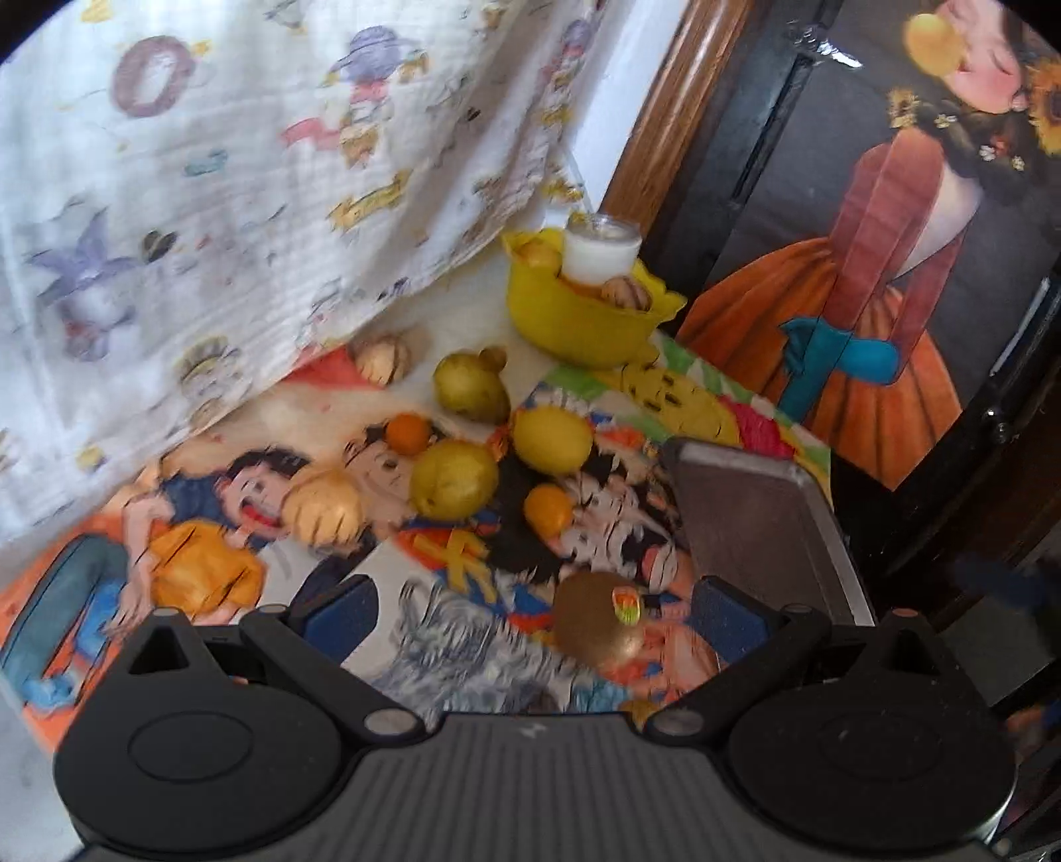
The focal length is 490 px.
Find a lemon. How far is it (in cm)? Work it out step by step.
Position in the image: (552, 438)
Edges: (511, 428), (590, 451)
Size in pixels = √((590 - 511)² + (451 - 428)²) = 82 px
True size ≈ 6.5 cm
Distance = focal length · true size / size in pixels = 490 · 6.5 / 82 = 38.8 cm
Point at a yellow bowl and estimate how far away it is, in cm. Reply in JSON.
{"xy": [571, 332], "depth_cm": 50.0}
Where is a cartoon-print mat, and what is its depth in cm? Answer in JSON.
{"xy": [199, 571], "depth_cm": 23.2}
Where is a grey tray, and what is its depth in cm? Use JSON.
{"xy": [756, 524], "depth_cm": 44.1}
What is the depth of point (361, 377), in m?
0.408
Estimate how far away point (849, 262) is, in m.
0.682
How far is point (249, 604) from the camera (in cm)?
23.5
